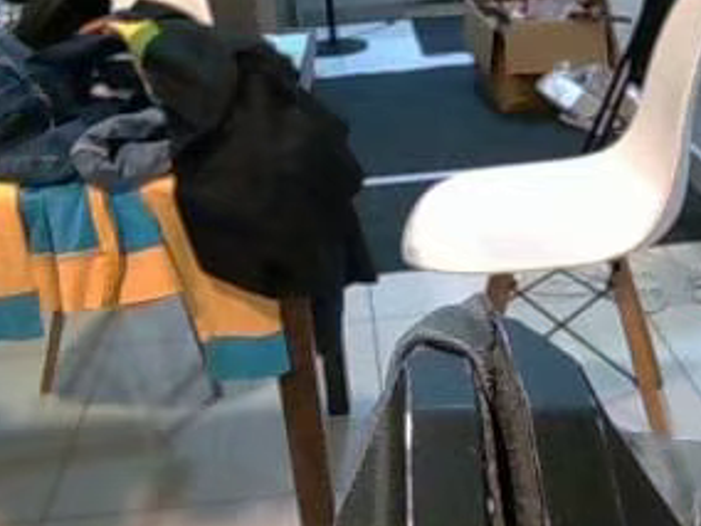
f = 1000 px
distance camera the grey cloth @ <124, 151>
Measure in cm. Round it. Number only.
95
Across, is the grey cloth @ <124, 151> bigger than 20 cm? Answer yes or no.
No.
